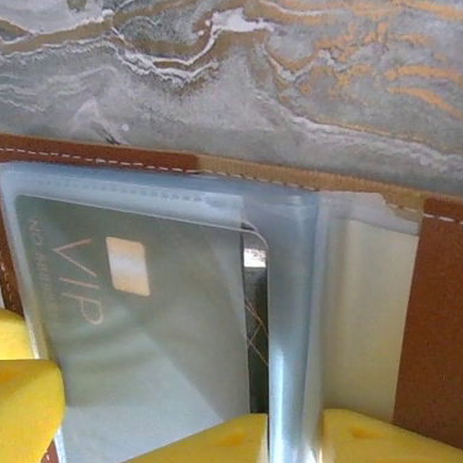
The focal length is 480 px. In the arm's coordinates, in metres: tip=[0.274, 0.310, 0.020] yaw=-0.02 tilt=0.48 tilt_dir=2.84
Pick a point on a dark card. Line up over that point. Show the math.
Dark card: at (256, 326)
Going straight down, the gripper lands at: (298, 433)
Gap right in the image ≈ -0.006 m
Gap up in the image ≈ 0.024 m
Image right, in the arm's axes = (cos(yaw), sin(yaw)) = (cos(-0.02), sin(-0.02)) = (1.000, -0.020)
Image up, in the arm's axes = (-sin(yaw), cos(yaw)) = (0.020, 1.000)
Move = gap right × image right + gap up × image up = -0.006 × (1.000, -0.020) + 0.024 × (0.020, 1.000) = (-0.006, 0.024) m
Target = tip + move = (0.274, 0.310) + (-0.006, 0.024) = (0.268, 0.334) m
Length of the move = √((-0.006)² + 0.024²) = 0.025 m
Lined up before the move (within 0.02 m)? 0.025 ≥ 0.02, so no
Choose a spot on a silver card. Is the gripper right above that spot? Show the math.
Silver card: at (132, 326)
Going straight down, the gripper lands at: (298, 433)
Gap right in the image ≈ -0.034 m
Gap up in the image ≈ 0.019 m
Image right, in the arm's axes = (cos(yaw), sin(yaw)) = (cos(-0.02), sin(-0.02)) = (1.000, -0.020)
Image up, in the arm's axes = (-sin(yaw), cos(yaw)) = (0.020, 1.000)
Move = gap right × image right + gap up × image up = -0.034 × (1.000, -0.020) + 0.019 × (0.020, 1.000) = (-0.034, 0.020) m
Target = tip + move = (0.274, 0.310) + (-0.034, 0.020) = (0.240, 0.330) m
Length of the move = √((-0.034)² + 0.020²) = 0.039 m
Lined up (within 0.02 m)? 0.039 ≥ 0.02, so no
